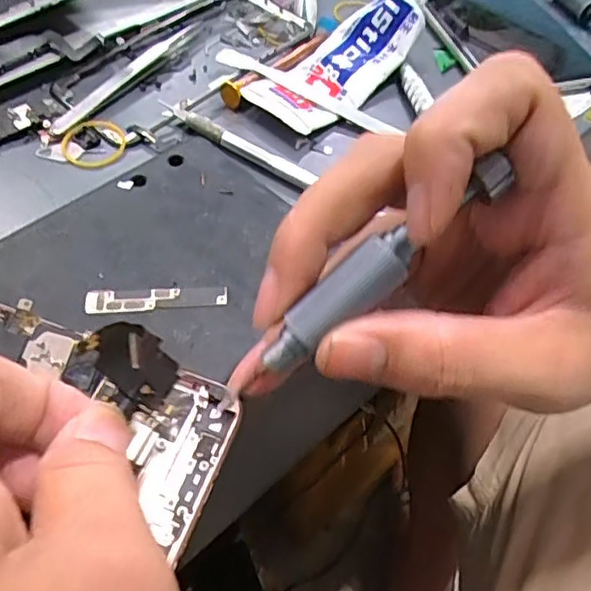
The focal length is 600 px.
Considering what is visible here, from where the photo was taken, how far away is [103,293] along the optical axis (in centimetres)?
22.1

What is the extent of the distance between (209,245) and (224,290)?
2.5cm

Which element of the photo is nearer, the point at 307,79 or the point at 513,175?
the point at 513,175

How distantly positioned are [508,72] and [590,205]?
0.144 feet

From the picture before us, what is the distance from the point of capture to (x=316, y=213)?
0.531 feet

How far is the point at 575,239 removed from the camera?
0.166 meters

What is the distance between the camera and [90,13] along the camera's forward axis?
345 mm

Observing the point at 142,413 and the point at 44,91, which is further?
the point at 44,91

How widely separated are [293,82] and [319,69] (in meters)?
0.019

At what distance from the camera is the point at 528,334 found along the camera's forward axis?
0.171m

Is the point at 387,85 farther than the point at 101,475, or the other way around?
the point at 387,85

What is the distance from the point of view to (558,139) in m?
0.153

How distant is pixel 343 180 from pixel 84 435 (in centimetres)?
9.4

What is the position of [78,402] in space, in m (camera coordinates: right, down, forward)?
(-0.060, 0.030, 0.165)

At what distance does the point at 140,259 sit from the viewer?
233mm

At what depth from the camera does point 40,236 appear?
0.776 feet

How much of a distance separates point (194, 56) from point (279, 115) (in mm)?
81

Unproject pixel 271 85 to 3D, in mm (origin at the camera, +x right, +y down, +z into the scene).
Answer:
(-13, -111, 315)

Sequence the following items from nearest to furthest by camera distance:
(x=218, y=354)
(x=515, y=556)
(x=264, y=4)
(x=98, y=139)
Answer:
(x=218, y=354)
(x=98, y=139)
(x=264, y=4)
(x=515, y=556)

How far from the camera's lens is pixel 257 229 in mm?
246

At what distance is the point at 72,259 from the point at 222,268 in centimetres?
5.8

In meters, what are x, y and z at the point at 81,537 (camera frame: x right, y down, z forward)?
(-0.035, 0.040, 0.099)

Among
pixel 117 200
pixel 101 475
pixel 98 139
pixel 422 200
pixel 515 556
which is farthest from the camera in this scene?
pixel 515 556
